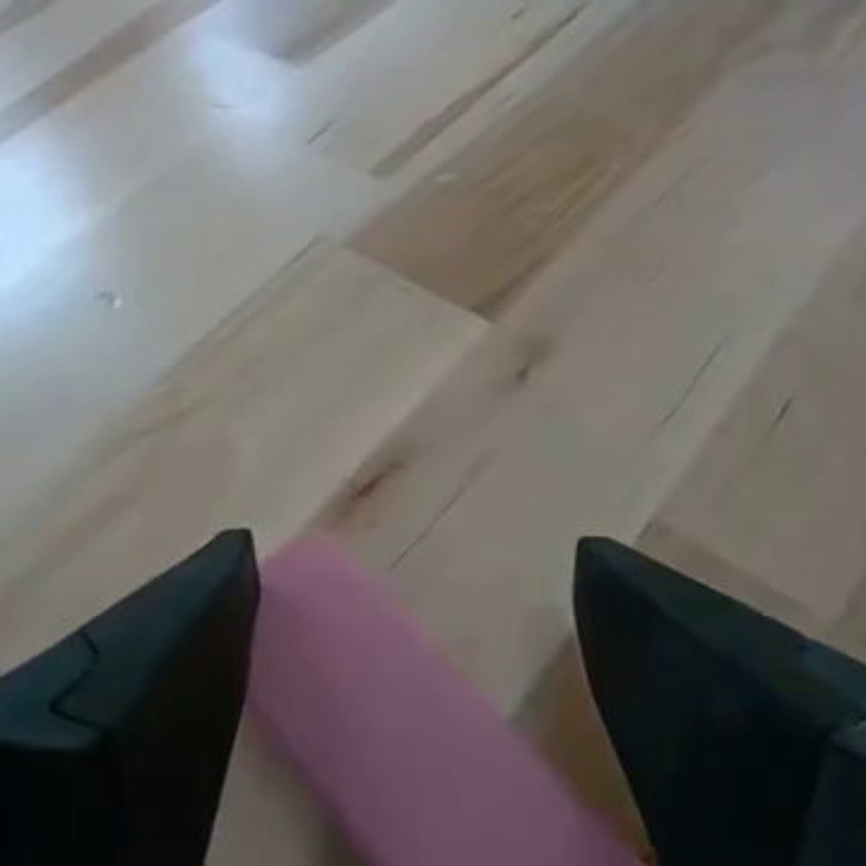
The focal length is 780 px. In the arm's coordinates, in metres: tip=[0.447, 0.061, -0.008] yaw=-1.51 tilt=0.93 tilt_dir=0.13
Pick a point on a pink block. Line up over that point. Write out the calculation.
Pink block: pixel (407, 734)
Spot straight below the gripper: (423, 575)
Gap right in the picture: about -0.003 m
Gap up in the picture: about -0.022 m
Picture right, in the arm's axes = (cos(yaw), sin(yaw)) = (cos(-1.51), sin(-1.51)) = (0.061, -0.998)
Picture up, in the arm's axes = (-sin(yaw), cos(yaw)) = (0.998, 0.061)
Move = gap right * picture right + gap up * picture up = -0.003 * (0.061, -0.998) + (-0.022) * (0.998, 0.061) = (-0.022, 0.002) m
Goal = tip + move = (0.447, 0.061) + (-0.022, 0.002) = (0.425, 0.063) m
Length of the move = sqrt((-0.022)^2 + 0.002^2) = 0.022 m
Lined up to begin with (within 0.02 m)? 0.022 >= 0.02, so no
